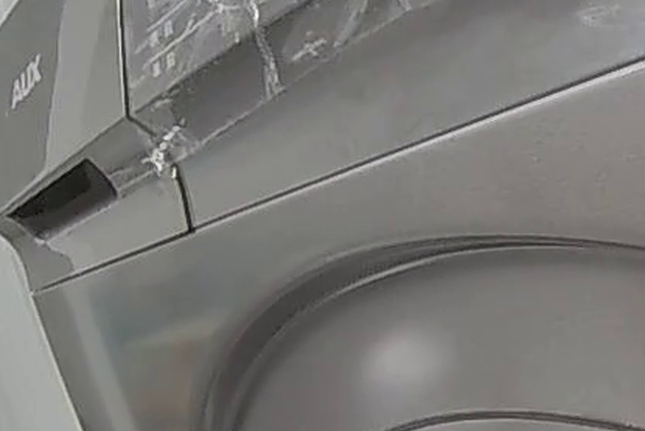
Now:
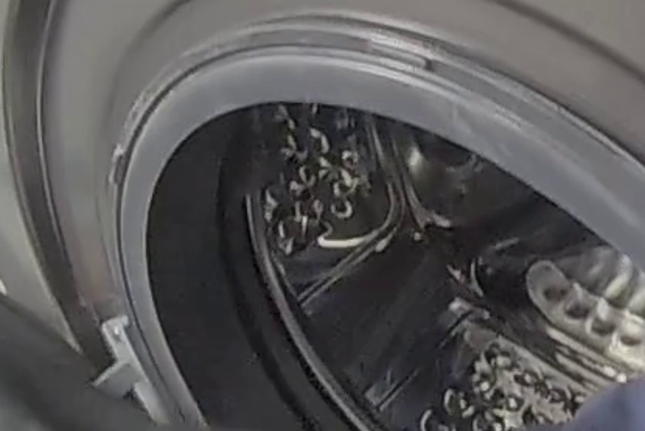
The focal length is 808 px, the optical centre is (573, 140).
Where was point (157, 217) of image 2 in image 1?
out of view
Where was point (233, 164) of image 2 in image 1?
out of view
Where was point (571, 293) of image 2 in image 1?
out of view
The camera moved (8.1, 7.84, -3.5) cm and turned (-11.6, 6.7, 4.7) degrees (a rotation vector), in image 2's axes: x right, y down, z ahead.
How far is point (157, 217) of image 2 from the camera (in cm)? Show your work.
Match in image 1: out of view, so can't triangulate
Estimated depth ≈ 30.6 cm
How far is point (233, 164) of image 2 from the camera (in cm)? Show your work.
Match in image 1: out of view, so can't triangulate
Estimated depth ≈ 34.7 cm
